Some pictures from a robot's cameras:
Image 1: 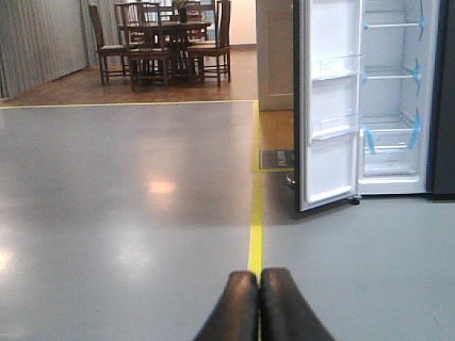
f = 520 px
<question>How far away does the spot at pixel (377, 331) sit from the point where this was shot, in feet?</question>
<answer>Relative to the camera, the spot at pixel (377, 331) sits at a depth of 5.3 feet.</answer>
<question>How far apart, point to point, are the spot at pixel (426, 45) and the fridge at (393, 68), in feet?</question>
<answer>The spot at pixel (426, 45) and the fridge at (393, 68) sit about 1.4 feet from each other.</answer>
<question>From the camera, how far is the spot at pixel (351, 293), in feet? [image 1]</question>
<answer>Measured from the camera, the spot at pixel (351, 293) is 6.0 feet away.</answer>
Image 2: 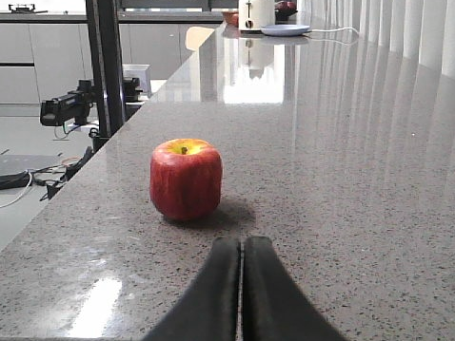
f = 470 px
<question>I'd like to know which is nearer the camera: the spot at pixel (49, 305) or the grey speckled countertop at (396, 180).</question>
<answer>In the comparison between the spot at pixel (49, 305) and the grey speckled countertop at (396, 180), the closer to the camera is the spot at pixel (49, 305).</answer>
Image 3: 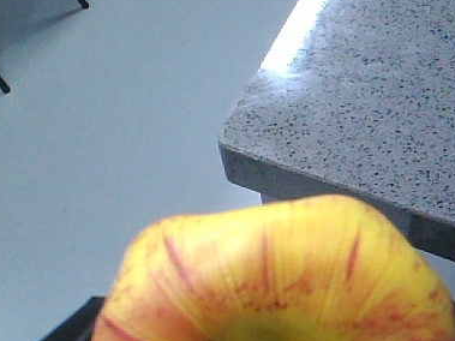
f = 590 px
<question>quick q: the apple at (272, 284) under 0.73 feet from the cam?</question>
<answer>yes</answer>
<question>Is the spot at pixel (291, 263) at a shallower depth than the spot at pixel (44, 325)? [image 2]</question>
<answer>no</answer>
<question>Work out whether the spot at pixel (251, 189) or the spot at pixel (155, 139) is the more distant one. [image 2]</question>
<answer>Of the pair the spot at pixel (251, 189) and the spot at pixel (155, 139), the one farther out is the spot at pixel (155, 139).</answer>
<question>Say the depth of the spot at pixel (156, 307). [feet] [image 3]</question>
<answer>The distance between the lens and the spot at pixel (156, 307) is 0.3 feet.</answer>
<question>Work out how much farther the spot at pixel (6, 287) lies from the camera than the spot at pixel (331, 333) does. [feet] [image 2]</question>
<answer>The extra depth of the spot at pixel (6, 287) over the spot at pixel (331, 333) is 0.8 feet.</answer>
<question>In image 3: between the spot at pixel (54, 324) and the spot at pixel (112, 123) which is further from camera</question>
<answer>Ranking the spot at pixel (54, 324) and the spot at pixel (112, 123) by depth, the farther comes out as the spot at pixel (112, 123).</answer>
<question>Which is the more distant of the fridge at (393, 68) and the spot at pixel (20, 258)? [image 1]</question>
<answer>Between the spot at pixel (20, 258) and the fridge at (393, 68), the one that lies farther from the camera is the fridge at (393, 68).</answer>
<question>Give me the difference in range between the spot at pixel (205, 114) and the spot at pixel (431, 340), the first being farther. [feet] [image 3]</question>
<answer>Seen from the camera, the spot at pixel (205, 114) lies further off than the spot at pixel (431, 340) by about 4.6 feet.</answer>
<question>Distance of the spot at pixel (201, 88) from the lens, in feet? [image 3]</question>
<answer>The estimated depth of the spot at pixel (201, 88) from the camera is 5.0 feet.</answer>
